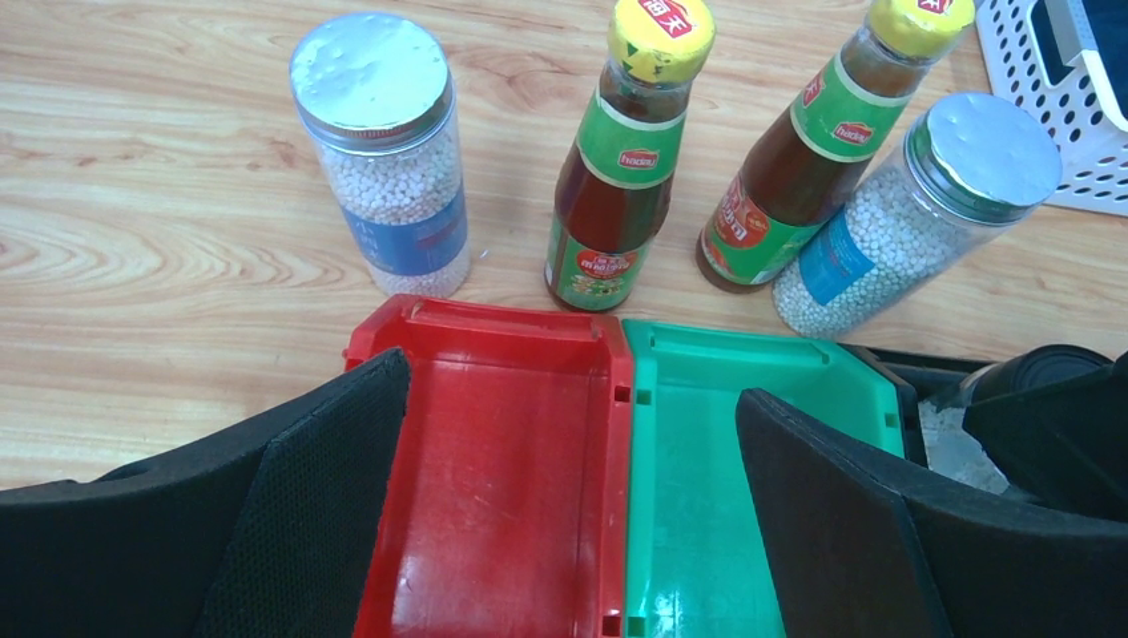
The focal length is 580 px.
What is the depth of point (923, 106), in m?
0.439
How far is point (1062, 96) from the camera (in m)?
0.379
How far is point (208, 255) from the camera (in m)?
0.331
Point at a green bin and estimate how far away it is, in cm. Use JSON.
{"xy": [699, 577], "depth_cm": 29.3}
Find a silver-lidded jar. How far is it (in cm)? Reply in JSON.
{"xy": [370, 72], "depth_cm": 20.6}
